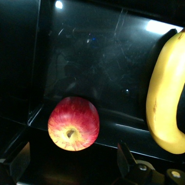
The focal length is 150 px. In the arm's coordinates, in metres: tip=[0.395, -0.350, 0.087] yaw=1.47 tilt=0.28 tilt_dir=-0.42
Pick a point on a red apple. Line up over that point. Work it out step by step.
Red apple: at (73, 123)
Where the gripper would land: (76, 134)
Offset right in the picture ≈ -0.005 m
Offset up in the picture ≈ 0.016 m
Picture right, in the arm's axes = (cos(yaw), sin(yaw)) = (cos(1.47), sin(1.47)) = (0.101, 0.995)
Picture up, in the arm's axes = (-sin(yaw), cos(yaw)) = (-0.995, 0.101)
Move = offset right × picture right + offset up × picture up = -0.005 × (0.101, 0.995) + 0.016 × (-0.995, 0.101) = (-0.016, -0.003) m
New position = tip + move = (0.395, -0.350) + (-0.016, -0.003) = (0.379, -0.353) m
Distance to move = √((-0.016)² + (-0.003)²) = 0.016 m
Already lined up (within 0.02 m)? 0.016 < 0.02, so yes
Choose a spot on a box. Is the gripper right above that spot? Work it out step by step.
Box: at (12, 77)
Where the gripper would land: (76, 134)
Offset right in the picture ≈ -0.079 m
Offset up in the picture ≈ 0.072 m
Picture right, in the arm's axes = (cos(yaw), sin(yaw)) = (cos(1.47), sin(1.47)) = (0.101, 0.995)
Picture up, in the arm's axes = (-sin(yaw), cos(yaw)) = (-0.995, 0.101)
Move = offset right × picture right + offset up × picture up = -0.079 × (0.101, 0.995) + 0.072 × (-0.995, 0.101) = (-0.080, -0.071) m
New position = tip + move = (0.395, -0.350) + (-0.080, -0.071) = (0.315, -0.421) m
Distance to move = √((-0.080)² + (-0.071)²) = 0.107 m
Lined up (within 0.02 m)? 0.107 ≥ 0.02, so no
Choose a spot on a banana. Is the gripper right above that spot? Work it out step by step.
Banana: at (170, 93)
Where the gripper would land: (76, 134)
Offset right in the picture ≈ 0.116 m
Offset up in the picture ≈ 0.051 m
Picture right, in the arm's axes = (cos(yaw), sin(yaw)) = (cos(1.47), sin(1.47)) = (0.101, 0.995)
Picture up, in the arm's axes = (-sin(yaw), cos(yaw)) = (-0.995, 0.101)
Move = offset right × picture right + offset up × picture up = 0.116 × (0.101, 0.995) + 0.051 × (-0.995, 0.101) = (-0.039, 0.121) m
New position = tip + move = (0.395, -0.350) + (-0.039, 0.121) = (0.356, -0.229) m
Distance to move = √((-0.039)² + 0.121²) = 0.127 m
Lined up (within 0.02 m)? 0.127 ≥ 0.02, so no
